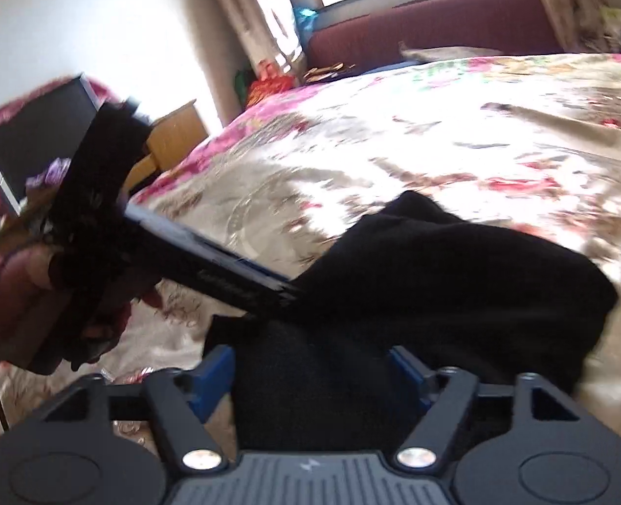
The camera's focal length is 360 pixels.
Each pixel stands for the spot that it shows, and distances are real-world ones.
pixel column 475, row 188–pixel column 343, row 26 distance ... 2.086 m
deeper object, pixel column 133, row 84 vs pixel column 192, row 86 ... pixel column 192, row 86
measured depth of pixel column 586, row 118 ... 0.451 m
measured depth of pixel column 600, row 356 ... 0.176 m
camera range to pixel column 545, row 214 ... 0.312 m
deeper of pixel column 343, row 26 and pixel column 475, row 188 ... pixel column 343, row 26
